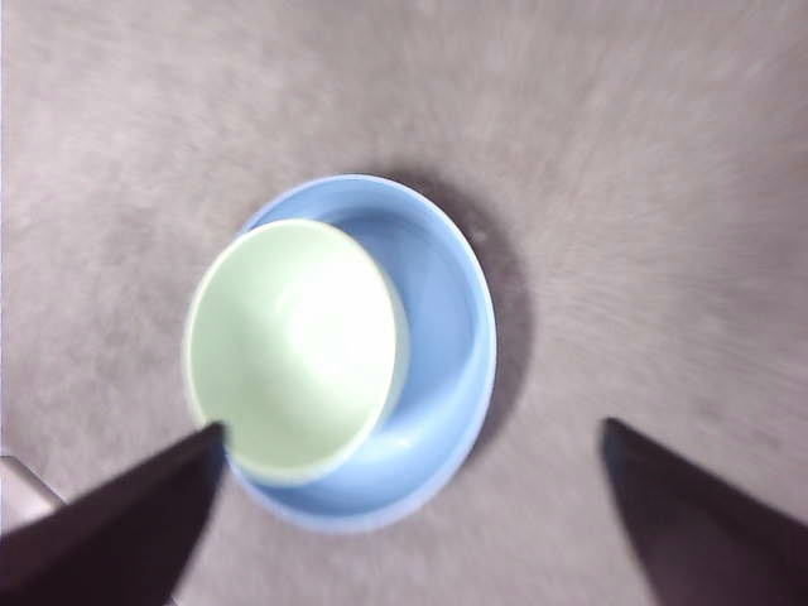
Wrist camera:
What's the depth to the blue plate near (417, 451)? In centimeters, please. 32 cm
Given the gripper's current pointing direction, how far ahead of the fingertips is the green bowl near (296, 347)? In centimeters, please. 22 cm
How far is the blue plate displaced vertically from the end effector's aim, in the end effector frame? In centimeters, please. 12 cm down
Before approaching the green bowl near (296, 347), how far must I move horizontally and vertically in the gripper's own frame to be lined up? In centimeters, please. 7 cm to the left, 8 cm down
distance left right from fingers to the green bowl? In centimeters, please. 7 cm to the left
